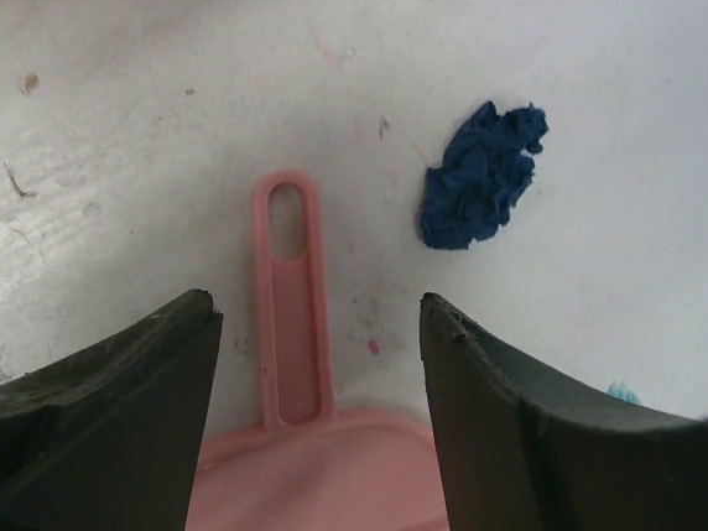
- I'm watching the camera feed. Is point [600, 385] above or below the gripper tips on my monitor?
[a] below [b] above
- a
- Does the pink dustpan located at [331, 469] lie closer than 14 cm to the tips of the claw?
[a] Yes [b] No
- a
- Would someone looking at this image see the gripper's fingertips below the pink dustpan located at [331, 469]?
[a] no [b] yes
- a
